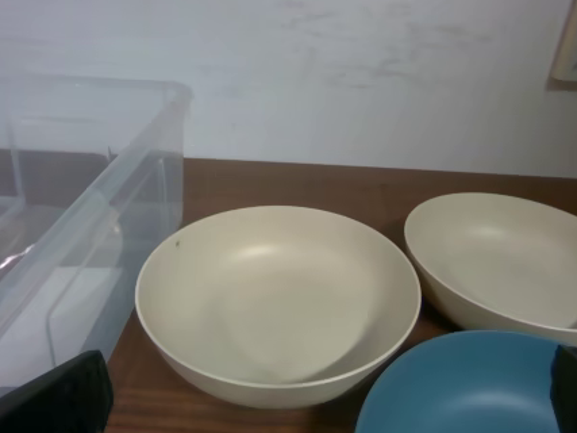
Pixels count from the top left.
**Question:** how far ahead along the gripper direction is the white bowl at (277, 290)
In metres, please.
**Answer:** The white bowl at (277, 290): 0.245 m.

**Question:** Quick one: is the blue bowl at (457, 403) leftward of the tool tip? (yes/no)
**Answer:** no

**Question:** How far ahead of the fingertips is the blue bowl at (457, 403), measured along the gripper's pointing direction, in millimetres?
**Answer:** Around 128 mm to go.

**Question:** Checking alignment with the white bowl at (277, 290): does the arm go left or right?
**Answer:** For the white bowl at (277, 290), it's left.

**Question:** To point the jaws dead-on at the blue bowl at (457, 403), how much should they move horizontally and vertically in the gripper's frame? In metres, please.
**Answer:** To line the gripper up with the blue bowl at (457, 403) in its own frame, it should move 0.085 m right and 0.151 m down.

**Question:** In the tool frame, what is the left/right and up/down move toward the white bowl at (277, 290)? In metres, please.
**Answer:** The gripper should go 0.038 m left and 0.146 m down.

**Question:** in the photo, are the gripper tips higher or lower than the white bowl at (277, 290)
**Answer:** The gripper tips are lower in the photo.

